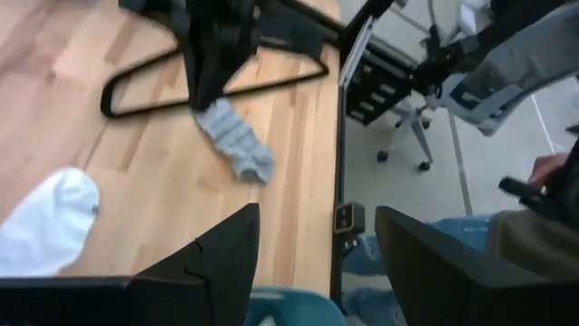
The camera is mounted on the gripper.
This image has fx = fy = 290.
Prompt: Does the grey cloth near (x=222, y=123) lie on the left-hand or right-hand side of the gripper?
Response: Left.

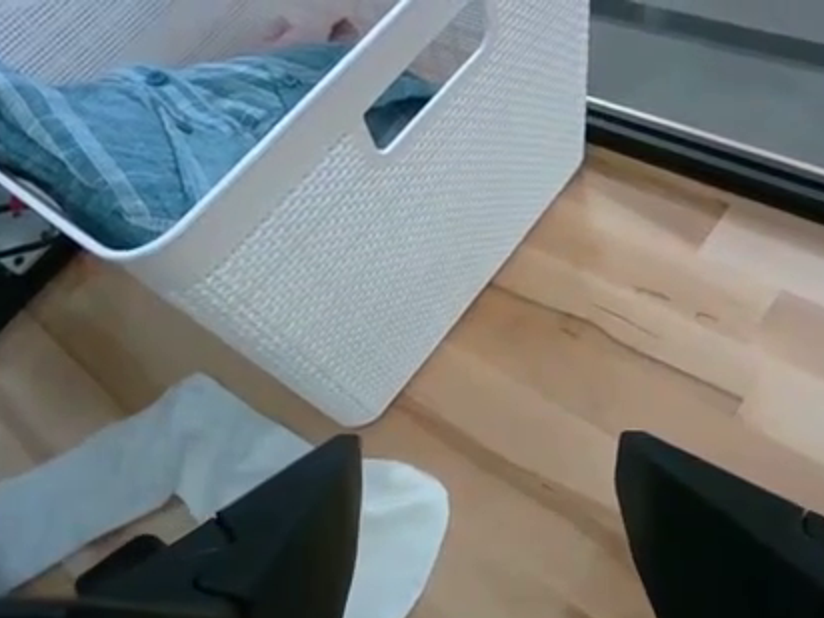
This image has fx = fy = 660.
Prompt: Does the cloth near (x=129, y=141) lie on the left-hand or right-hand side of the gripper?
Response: Left.

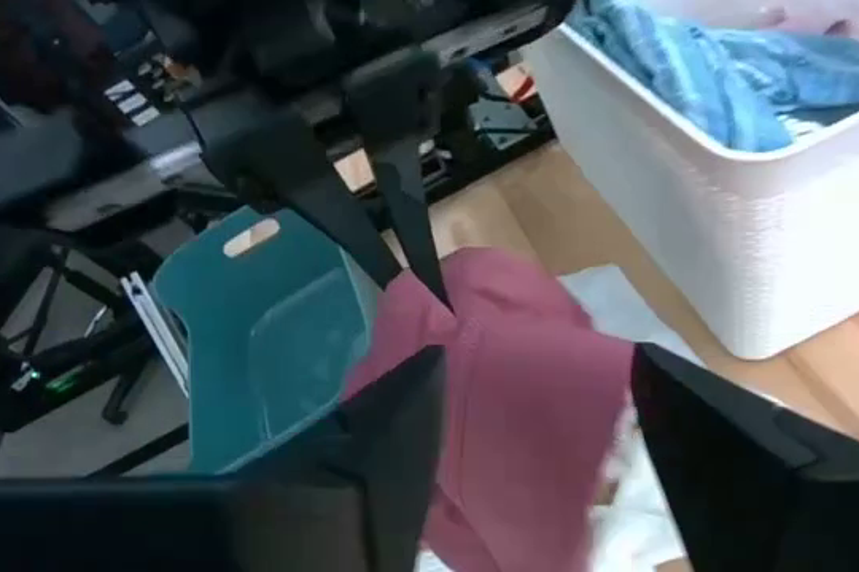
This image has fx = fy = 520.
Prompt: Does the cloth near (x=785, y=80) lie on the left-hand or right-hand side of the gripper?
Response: Right.

